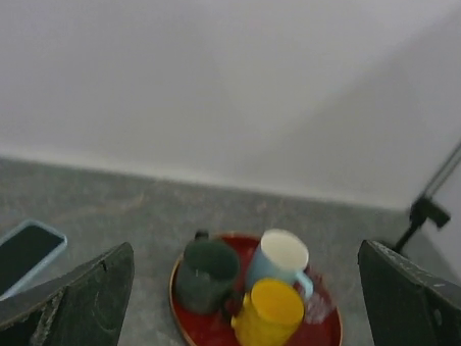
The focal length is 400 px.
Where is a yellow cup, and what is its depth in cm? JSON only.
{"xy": [270, 315], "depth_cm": 56.2}
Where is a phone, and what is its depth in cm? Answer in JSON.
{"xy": [1, 269], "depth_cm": 56.0}
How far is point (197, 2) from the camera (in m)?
0.678
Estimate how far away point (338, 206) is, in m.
1.030
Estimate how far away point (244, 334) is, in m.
0.591
